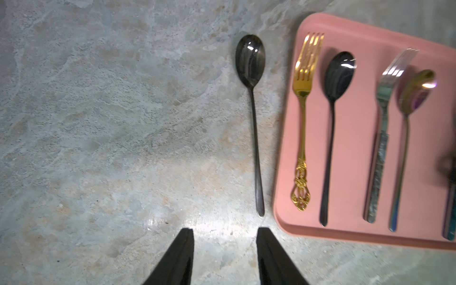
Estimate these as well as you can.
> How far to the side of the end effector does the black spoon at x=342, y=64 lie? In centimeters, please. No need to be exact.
Right: 14 centimeters
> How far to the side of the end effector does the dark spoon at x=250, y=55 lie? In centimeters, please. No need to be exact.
Right: 3 centimeters
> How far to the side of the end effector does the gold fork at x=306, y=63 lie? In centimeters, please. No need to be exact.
Right: 10 centimeters
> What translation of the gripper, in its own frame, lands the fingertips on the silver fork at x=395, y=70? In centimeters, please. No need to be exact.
Right: 24 centimeters, then up: 7 centimeters, then forward: 18 centimeters
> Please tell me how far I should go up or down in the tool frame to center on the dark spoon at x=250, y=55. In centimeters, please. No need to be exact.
Up: 9 centimeters
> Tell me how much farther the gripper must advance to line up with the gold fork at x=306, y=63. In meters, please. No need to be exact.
Approximately 0.16 meters
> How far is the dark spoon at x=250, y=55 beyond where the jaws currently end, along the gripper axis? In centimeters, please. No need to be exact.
Approximately 16 centimeters
